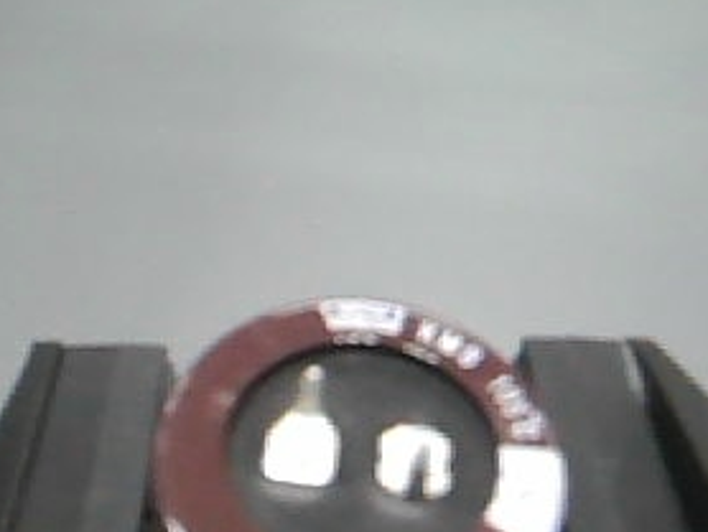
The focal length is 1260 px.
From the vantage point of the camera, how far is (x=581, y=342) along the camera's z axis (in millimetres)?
123

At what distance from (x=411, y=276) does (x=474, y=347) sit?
5.114 ft

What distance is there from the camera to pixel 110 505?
10.1cm

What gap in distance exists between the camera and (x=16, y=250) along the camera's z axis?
1654mm

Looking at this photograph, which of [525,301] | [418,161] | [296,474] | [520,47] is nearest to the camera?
[296,474]

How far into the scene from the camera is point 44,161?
5.844 feet

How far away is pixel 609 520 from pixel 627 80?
1.967 metres

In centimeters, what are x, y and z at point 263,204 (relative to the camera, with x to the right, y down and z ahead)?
(-12.5, -8.4, 174.5)

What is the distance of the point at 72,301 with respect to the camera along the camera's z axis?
5.238ft

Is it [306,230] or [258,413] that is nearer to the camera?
[258,413]

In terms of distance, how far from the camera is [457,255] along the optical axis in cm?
169.7

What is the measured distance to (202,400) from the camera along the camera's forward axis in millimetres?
103

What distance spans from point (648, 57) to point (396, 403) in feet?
6.675

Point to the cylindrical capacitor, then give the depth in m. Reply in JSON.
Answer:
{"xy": [360, 477], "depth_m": 0.100}

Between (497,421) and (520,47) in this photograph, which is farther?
(520,47)

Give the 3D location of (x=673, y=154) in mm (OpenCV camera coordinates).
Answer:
(474, -167, 1873)

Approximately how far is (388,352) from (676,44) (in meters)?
2.076

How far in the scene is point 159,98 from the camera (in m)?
1.899
